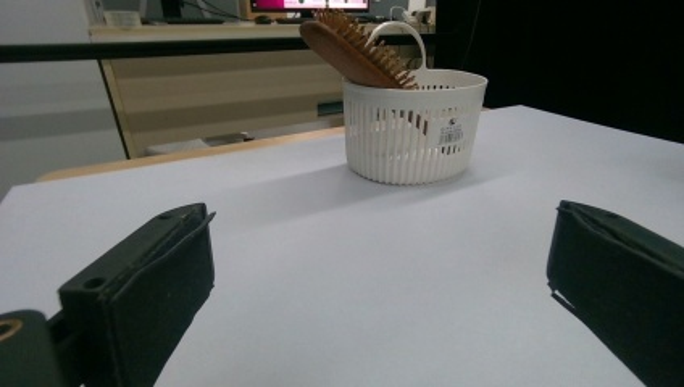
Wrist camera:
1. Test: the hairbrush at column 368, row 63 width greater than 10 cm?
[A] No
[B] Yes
[A]
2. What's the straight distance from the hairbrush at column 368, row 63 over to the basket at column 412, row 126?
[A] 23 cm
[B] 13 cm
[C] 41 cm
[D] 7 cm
[D]
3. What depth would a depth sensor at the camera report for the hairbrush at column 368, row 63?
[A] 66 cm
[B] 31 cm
[B]
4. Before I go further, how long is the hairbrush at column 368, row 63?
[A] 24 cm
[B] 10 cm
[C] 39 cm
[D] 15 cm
[B]
